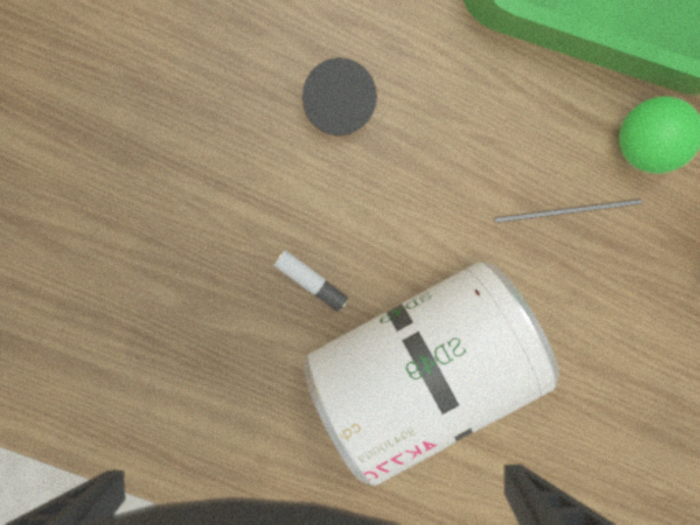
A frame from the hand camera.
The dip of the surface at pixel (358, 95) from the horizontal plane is 0°.
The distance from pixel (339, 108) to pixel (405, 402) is 15 cm.
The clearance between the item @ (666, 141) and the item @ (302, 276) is 17 cm.
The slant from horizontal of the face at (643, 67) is 90°.
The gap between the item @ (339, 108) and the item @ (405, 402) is 9 cm.
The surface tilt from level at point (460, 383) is 4°.
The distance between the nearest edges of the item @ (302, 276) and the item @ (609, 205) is 9 cm.
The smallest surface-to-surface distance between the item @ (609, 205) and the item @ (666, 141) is 2 cm.
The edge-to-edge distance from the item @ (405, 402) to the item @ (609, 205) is 3 cm.
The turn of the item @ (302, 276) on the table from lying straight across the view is 37°.
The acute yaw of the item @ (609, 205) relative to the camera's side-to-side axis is 7°.
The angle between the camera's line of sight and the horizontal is 80°.
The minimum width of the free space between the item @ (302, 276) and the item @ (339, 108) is 7 cm.
